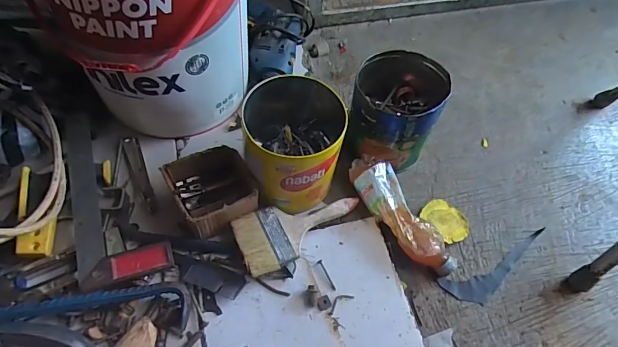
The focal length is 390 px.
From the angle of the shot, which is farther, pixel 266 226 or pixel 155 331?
pixel 266 226

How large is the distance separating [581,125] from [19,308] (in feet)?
3.27

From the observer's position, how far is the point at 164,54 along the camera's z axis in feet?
1.66

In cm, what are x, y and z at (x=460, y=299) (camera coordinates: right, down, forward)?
(22.8, 19.0, 59.3)

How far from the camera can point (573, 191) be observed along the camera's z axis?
2.310 ft

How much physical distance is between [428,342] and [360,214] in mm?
213

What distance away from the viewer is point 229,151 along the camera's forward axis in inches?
23.46

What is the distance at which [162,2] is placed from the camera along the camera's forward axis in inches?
18.25

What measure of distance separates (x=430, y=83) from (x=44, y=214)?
0.63 meters

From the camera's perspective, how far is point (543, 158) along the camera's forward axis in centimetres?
73.9

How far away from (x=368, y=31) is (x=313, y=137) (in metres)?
0.37

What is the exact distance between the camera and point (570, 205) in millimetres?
688

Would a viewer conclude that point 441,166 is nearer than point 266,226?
No

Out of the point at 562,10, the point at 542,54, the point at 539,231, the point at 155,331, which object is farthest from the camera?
the point at 562,10

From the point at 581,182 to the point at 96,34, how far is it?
2.670 feet

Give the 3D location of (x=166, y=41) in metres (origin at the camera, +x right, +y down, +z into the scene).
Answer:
(-0.183, -0.170, 0.507)

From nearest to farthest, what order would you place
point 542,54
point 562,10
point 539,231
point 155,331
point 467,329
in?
point 155,331 → point 467,329 → point 539,231 → point 542,54 → point 562,10

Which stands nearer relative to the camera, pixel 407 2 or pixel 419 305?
pixel 419 305

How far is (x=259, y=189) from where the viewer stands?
1.896 feet

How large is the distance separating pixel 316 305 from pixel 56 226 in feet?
1.30

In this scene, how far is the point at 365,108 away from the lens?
2.008 feet

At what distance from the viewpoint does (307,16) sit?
2.629 ft

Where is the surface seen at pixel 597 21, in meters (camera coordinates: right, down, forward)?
(0.699, -0.369, 0.955)
